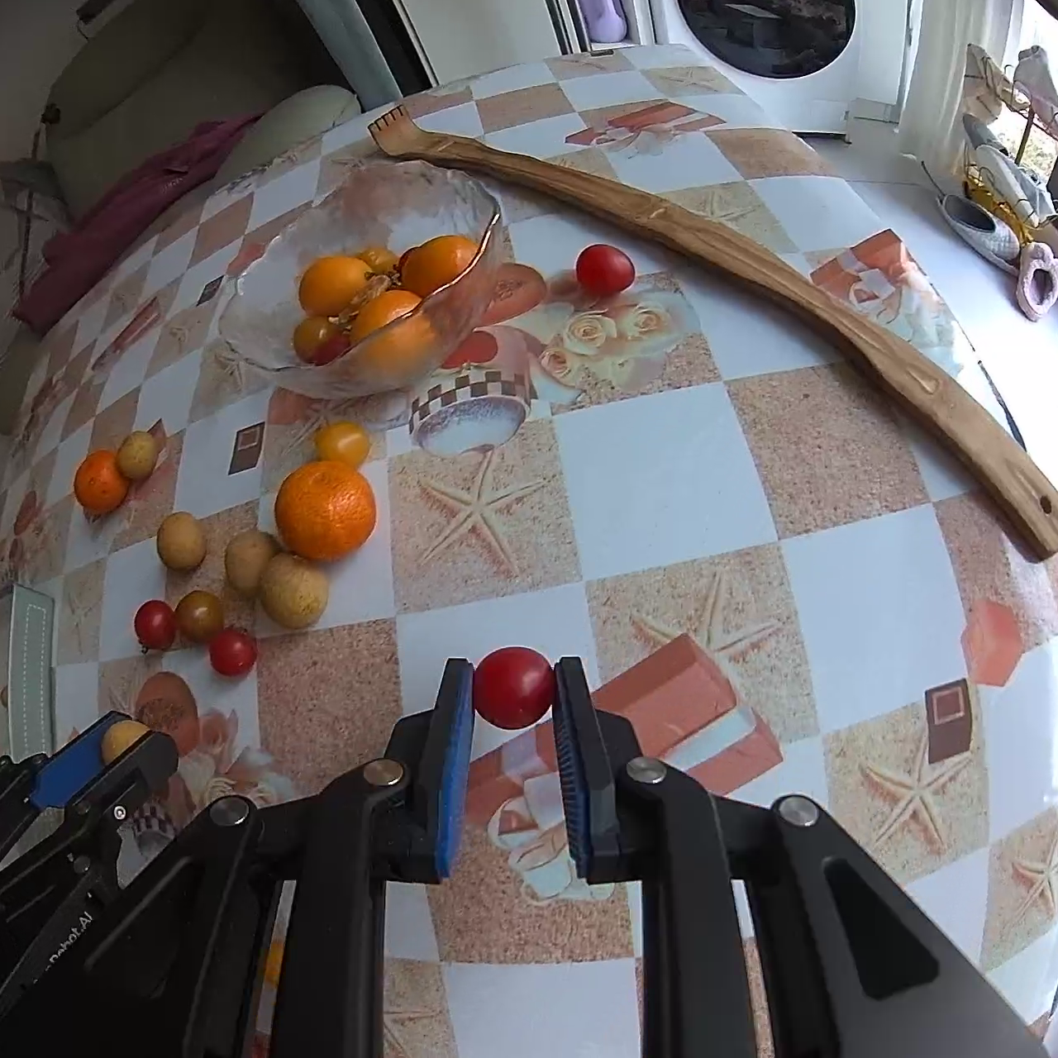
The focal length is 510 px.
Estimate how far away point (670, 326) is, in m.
0.183
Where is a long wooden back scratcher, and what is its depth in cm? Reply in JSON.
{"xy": [728, 255], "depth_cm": 17.4}
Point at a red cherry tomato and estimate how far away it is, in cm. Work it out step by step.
Position in the image: (512, 688)
Edges: (514, 646), (514, 730)
Apparent size = 730 - 646 = 84 px
True size ~ 2.0 cm
Distance = focal length * true size / apparent size = 510 * 2.0 / 84 = 12.1 cm
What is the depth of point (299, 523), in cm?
16.2
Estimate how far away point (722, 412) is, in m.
0.167
